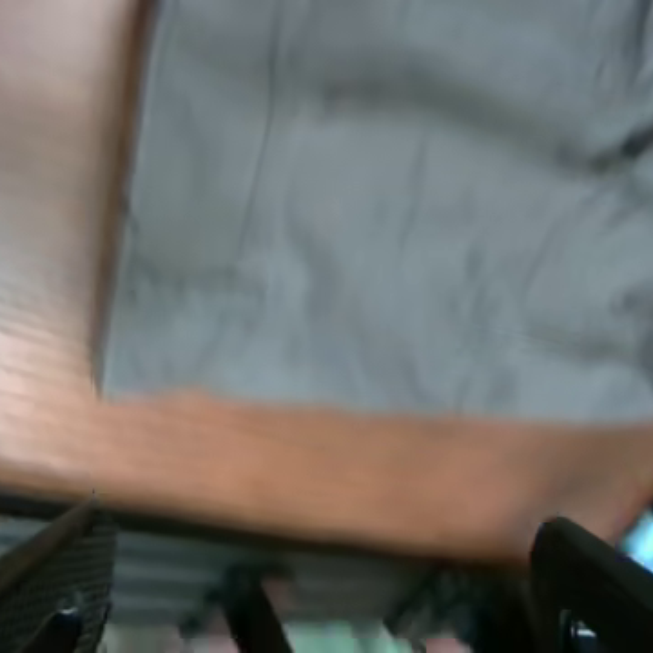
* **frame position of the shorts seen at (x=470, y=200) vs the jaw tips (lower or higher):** higher
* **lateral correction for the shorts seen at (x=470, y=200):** right
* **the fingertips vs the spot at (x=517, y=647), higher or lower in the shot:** higher
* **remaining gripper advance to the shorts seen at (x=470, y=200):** 0.200 m
